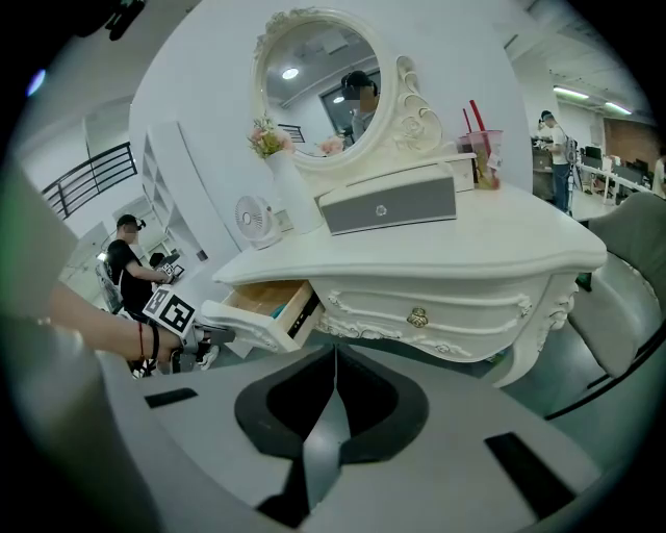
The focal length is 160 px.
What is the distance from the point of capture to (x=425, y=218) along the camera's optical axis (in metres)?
0.229

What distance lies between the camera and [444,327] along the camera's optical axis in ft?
0.673

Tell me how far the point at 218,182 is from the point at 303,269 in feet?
3.480

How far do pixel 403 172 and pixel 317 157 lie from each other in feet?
1.143

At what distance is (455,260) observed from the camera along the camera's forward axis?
145mm

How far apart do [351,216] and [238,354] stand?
1384 mm

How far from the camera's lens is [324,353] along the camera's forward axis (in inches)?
3.66

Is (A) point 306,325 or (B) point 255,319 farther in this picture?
(A) point 306,325

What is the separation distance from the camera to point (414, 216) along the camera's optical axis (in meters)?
0.235

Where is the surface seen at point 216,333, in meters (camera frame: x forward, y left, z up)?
(0.279, 0.256, -0.144)

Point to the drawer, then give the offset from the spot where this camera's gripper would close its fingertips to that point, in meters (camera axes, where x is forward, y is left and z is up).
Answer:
(262, 309), offset (0.357, 0.222, -0.081)

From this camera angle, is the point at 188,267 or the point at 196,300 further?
the point at 188,267

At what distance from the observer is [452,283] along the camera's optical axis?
0.160m

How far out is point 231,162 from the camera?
684mm

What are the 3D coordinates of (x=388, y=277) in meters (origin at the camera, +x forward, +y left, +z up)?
(0.194, -0.069, -0.013)

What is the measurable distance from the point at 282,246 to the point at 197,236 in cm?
93.7

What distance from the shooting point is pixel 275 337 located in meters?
0.252

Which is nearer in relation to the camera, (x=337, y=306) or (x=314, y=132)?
(x=337, y=306)
